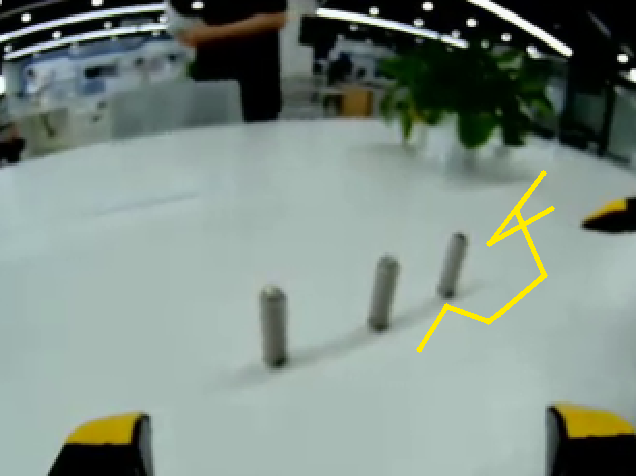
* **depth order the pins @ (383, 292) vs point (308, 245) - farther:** point (308, 245)
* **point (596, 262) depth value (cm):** 35.5
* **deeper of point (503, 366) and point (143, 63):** point (143, 63)
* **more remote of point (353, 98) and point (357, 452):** point (353, 98)
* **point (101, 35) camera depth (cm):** 386.9
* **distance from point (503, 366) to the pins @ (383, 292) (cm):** 10.4
